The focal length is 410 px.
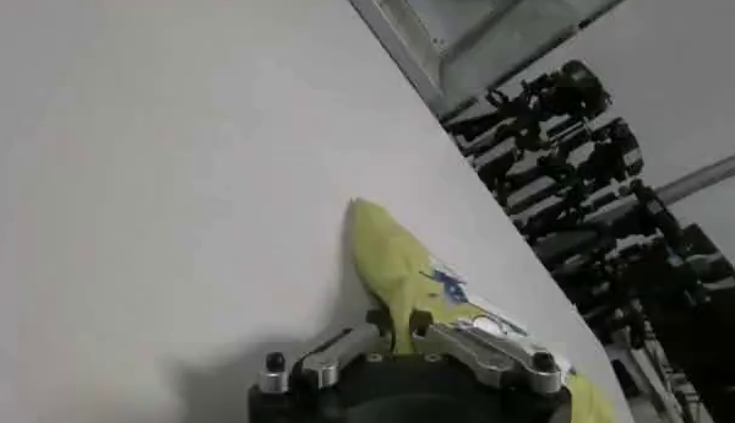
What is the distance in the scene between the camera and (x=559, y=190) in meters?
1.266

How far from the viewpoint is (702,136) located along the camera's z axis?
5.106ft

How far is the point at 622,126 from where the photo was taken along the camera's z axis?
1112 mm

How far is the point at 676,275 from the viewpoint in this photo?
135.2cm

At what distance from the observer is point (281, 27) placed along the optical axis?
30.8 cm

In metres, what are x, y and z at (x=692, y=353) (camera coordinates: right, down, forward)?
(1.181, 0.516, 1.434)

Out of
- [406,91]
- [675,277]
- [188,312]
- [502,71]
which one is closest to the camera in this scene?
[188,312]

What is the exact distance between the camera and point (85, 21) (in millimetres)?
164

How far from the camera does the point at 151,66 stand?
181 mm

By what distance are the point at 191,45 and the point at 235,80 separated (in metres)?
0.027

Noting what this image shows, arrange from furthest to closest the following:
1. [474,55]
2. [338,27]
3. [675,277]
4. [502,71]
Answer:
[675,277] → [474,55] → [502,71] → [338,27]

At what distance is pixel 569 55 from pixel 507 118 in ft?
1.566

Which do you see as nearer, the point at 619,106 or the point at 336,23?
the point at 336,23

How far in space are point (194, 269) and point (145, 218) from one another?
0.024 metres

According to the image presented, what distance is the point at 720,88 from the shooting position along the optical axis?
1.450 metres

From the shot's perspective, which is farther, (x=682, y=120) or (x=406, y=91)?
(x=682, y=120)

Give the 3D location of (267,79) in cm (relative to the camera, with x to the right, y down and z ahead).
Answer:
(-6.3, -8.3, 25.7)

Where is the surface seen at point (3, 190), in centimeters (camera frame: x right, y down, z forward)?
(-10.1, -0.6, 11.2)

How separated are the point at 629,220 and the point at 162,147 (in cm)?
148.9

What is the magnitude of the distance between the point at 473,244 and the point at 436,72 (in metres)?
0.771

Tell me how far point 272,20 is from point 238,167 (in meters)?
0.163

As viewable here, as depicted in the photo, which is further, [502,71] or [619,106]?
[619,106]

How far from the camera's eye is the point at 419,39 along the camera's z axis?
113.2 centimetres
